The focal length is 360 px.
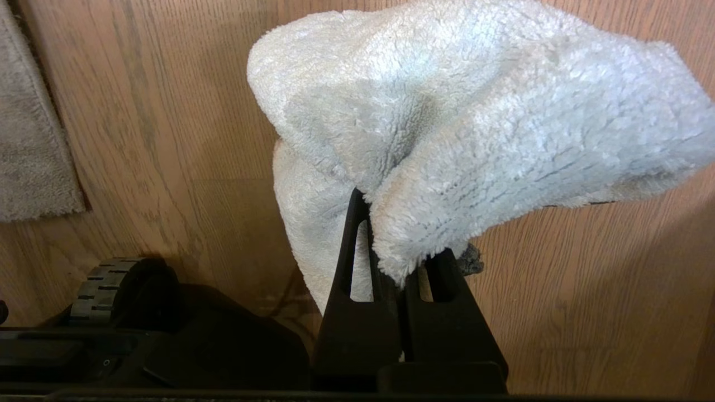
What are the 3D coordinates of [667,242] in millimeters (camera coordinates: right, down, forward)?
(430, 57, 493)

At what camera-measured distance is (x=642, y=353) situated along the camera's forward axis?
1.877ft

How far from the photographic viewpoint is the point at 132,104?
0.435m

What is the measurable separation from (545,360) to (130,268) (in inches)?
25.34

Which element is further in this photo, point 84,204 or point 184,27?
point 84,204

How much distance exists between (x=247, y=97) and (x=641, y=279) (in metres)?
0.608

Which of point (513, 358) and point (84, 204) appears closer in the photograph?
point (84, 204)

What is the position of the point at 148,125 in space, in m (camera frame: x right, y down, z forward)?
(-0.265, -0.095, 0.445)

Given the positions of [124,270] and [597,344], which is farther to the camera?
[597,344]

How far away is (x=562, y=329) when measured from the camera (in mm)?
567

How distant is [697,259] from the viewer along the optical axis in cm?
50.0

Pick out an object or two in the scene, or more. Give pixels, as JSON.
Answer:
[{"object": "cloth", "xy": [475, 123]}]

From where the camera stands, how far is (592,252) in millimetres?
511

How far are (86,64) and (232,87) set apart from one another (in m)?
0.173

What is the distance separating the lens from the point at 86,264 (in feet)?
1.744

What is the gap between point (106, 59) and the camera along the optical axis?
415mm

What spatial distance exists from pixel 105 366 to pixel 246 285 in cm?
21.8

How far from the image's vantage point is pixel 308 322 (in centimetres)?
56.6
